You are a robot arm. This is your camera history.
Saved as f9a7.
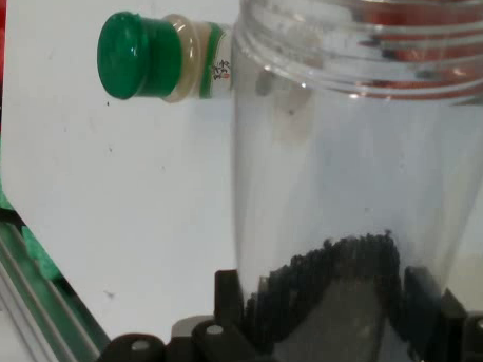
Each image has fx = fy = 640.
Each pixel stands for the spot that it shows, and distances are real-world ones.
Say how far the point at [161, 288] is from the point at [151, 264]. Around 2.0 centimeters.
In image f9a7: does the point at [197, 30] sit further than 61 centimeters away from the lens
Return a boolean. False
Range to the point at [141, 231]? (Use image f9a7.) It's about 47.9 centimeters away.
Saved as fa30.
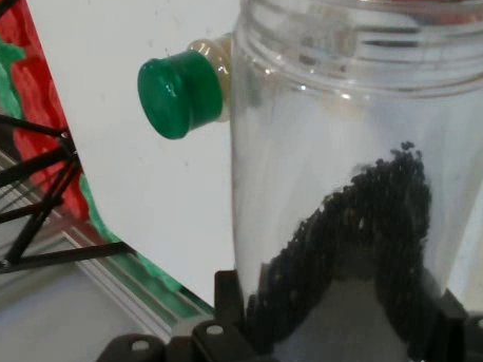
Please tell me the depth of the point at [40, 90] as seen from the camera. Its depth is about 94.3 centimeters.
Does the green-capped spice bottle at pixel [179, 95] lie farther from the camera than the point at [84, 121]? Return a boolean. False
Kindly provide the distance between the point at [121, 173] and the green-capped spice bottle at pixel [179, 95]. The distance is about 40.4 centimeters.
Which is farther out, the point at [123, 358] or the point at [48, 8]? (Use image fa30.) The point at [48, 8] is farther.
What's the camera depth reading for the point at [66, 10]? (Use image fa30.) The point at [66, 10] sits about 59.3 centimeters away.
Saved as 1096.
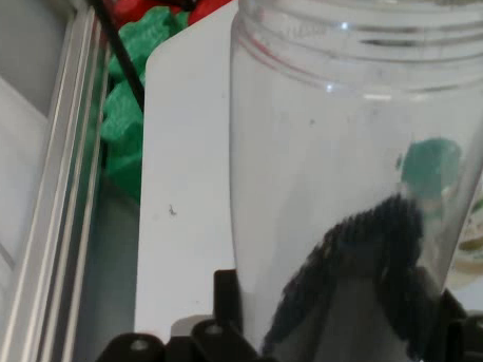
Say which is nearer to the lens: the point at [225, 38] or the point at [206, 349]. The point at [206, 349] is nearer.
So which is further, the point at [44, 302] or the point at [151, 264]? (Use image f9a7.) I'd go with the point at [44, 302].
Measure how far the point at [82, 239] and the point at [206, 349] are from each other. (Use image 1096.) About 65.6 centimeters apart.
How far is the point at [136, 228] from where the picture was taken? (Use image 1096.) I'd estimate 102.9 centimeters.
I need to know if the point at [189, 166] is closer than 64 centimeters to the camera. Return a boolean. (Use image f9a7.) True
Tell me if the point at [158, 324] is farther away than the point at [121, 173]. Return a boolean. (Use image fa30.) True
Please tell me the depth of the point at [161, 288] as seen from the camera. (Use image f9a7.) Roughly 46.3 centimeters from the viewpoint.
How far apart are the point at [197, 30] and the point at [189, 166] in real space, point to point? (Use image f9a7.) The distance is about 15.0 centimeters.
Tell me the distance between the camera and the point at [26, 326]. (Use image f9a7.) Roughly 77.1 centimeters from the viewpoint.
